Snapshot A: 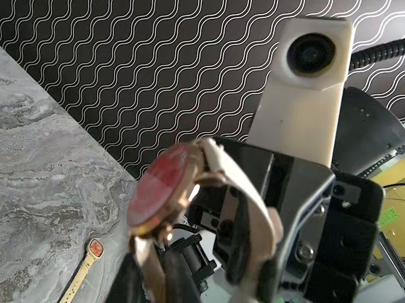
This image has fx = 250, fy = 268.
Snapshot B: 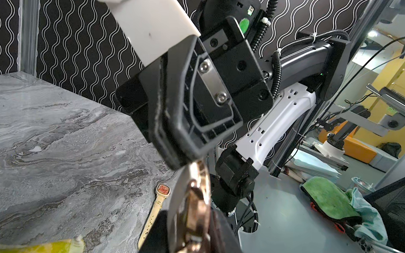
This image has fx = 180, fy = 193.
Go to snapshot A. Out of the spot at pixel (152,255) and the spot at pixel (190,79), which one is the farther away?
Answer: the spot at pixel (190,79)
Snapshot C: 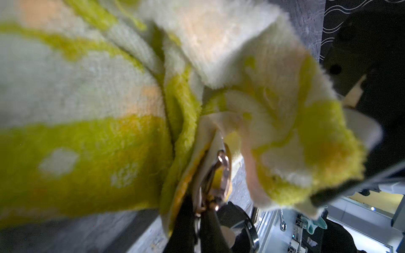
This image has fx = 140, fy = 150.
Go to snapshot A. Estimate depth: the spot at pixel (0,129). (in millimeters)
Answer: 443mm
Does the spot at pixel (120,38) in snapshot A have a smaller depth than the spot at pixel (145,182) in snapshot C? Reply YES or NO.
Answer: NO
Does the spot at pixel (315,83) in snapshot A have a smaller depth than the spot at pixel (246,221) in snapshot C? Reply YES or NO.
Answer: NO
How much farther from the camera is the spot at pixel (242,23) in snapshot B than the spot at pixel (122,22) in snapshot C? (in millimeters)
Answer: 139mm
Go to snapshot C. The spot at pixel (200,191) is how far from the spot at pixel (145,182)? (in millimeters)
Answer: 30mm
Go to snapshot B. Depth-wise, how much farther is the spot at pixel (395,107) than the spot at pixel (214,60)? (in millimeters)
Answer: 390mm
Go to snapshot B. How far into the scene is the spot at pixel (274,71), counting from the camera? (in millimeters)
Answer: 294mm
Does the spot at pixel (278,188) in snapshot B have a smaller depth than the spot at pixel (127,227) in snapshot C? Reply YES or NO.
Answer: NO
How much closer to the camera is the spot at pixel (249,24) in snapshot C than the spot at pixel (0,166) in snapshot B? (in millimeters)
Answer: 277mm
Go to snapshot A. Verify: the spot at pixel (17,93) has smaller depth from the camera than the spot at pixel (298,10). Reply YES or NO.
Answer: YES
